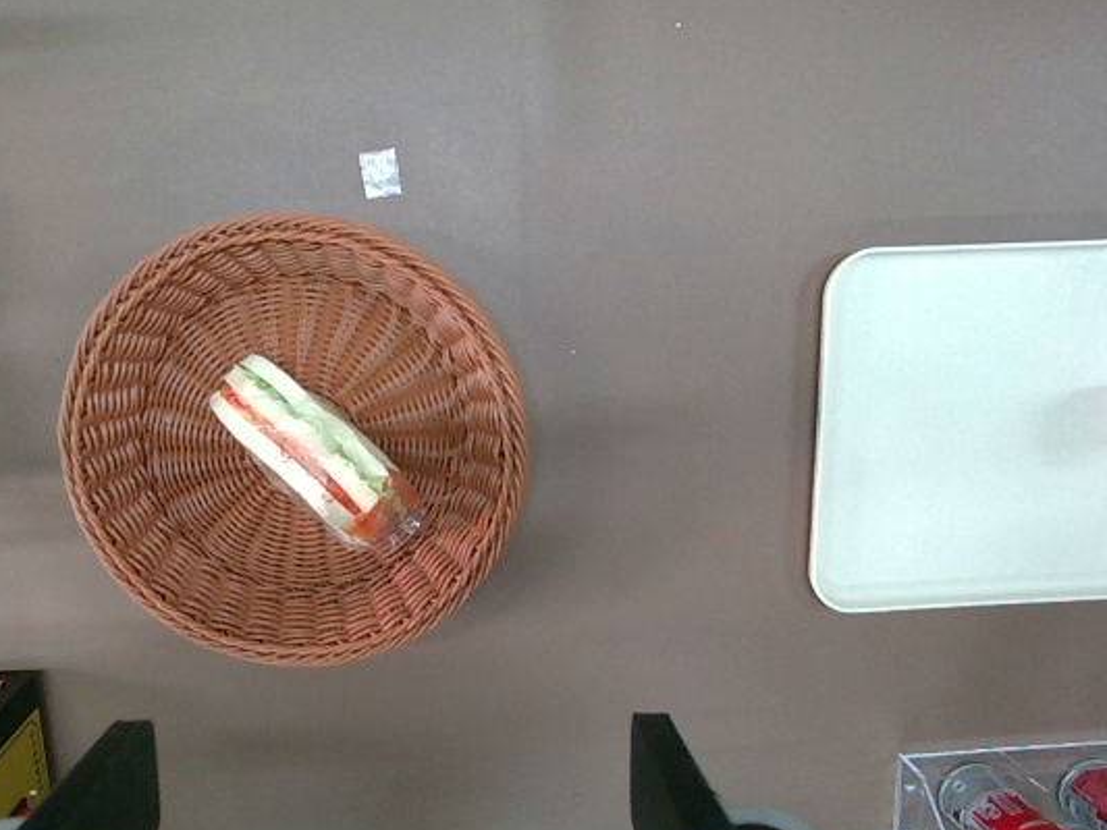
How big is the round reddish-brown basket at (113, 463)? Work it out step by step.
Real size ≈ 29.6 cm
Edge pixels: (59, 440), (526, 440)
Apparent size = 526 - 59 = 467 px
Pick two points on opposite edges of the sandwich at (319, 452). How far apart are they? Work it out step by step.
Real size ≈ 5.2 cm
Edge pixels: (287, 489), (347, 423)
Apparent size = √((347 - 287)² + (489 - 423)²) = 89 px
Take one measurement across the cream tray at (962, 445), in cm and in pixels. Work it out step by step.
Real size ≈ 26.6 cm
Edge pixels: (957, 245), (957, 606)
Apparent size = 606 - 245 = 361 px
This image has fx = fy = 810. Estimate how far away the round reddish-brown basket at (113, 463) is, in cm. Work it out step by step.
Depth = focal length × real size / apparent size = 810 × 29.6 / 467 = 51.3 cm
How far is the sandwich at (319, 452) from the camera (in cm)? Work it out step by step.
Depth = focal length × real size / apparent size = 810 × 5.2 / 89 = 47.3 cm
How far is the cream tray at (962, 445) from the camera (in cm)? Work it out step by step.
Depth = focal length × real size / apparent size = 810 × 26.6 / 361 = 59.7 cm
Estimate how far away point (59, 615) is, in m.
0.587
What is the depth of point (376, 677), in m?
0.602
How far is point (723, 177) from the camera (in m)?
0.542
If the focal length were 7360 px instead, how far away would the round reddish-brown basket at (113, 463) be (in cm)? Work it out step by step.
Depth = focal length × real size / apparent size = 7360 × 29.6 / 467 = 466.5 cm
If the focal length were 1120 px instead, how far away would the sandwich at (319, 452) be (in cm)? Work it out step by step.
Depth = focal length × real size / apparent size = 1120 × 5.2 / 89 = 65.4 cm
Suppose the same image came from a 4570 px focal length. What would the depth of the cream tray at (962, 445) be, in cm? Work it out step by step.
Depth = focal length × real size / apparent size = 4570 × 26.6 / 361 = 336.7 cm
